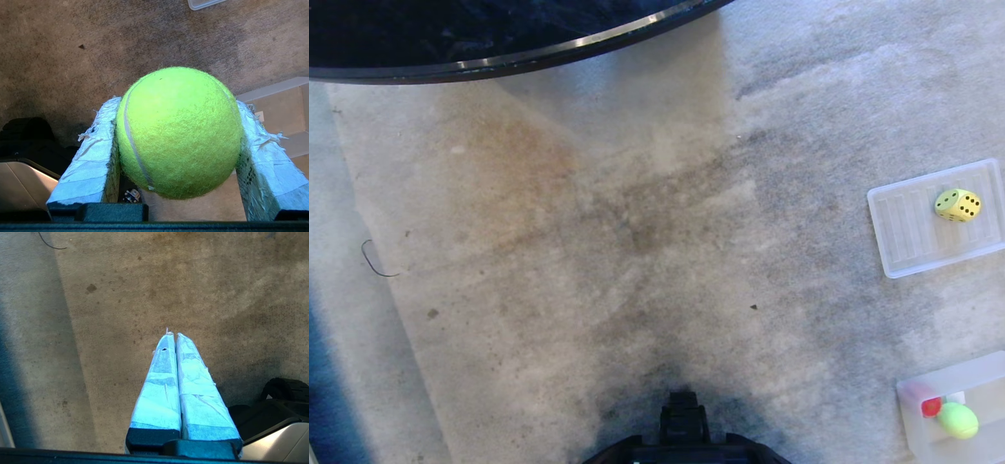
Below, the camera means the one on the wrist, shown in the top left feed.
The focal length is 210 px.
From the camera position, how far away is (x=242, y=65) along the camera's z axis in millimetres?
500

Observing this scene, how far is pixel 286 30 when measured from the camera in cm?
47.3

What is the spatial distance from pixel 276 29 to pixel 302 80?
132 mm

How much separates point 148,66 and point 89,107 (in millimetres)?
186

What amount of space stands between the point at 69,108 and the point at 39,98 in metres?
0.080

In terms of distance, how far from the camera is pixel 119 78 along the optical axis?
1.706ft

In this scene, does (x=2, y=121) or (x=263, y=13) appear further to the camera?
(x=2, y=121)

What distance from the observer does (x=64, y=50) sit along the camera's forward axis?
0.504 meters

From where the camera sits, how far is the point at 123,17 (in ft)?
1.564

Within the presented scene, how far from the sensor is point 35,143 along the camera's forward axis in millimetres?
371

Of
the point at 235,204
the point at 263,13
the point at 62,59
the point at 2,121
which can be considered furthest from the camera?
the point at 235,204

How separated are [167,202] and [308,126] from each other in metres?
0.451

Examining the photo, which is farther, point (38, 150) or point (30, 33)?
point (30, 33)

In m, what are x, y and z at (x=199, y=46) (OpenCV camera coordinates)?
(0.108, -0.163, 0.490)

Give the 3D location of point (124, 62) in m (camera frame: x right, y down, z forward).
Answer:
(-0.072, -0.130, 0.508)

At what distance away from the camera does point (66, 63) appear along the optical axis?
51.3 cm

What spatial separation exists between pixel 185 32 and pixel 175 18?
3.9 centimetres

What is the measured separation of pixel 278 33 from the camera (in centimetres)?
47.5

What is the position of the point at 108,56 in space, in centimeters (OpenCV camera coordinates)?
(-11.1, -14.4, 50.4)

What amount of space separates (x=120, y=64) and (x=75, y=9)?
0.155 m

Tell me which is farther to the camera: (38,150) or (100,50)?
(100,50)

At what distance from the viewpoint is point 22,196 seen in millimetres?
348

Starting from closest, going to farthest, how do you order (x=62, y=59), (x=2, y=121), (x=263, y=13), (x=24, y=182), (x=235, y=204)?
(x=24, y=182) < (x=263, y=13) < (x=62, y=59) < (x=2, y=121) < (x=235, y=204)
